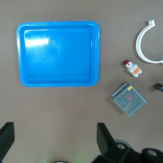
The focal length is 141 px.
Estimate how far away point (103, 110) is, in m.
0.652
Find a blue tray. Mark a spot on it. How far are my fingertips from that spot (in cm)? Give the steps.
Where the fingertips would meet: at (55, 130), depth ≈ 16.4 cm
Blue tray: at (57, 84), depth ≈ 60.6 cm
Ahead = object depth − fingertip depth = 60.6 − 16.4 = 44.2 cm
Right of the fingertips ≈ -1.7 cm
Down from the fingertips ≈ -3.1 cm
Distance = √(ahead² + right² + down²) = √(44.2² + (-1.7)² + (-3.1)²) = 44.3 cm
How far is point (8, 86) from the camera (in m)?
0.635
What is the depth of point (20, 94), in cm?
64.2
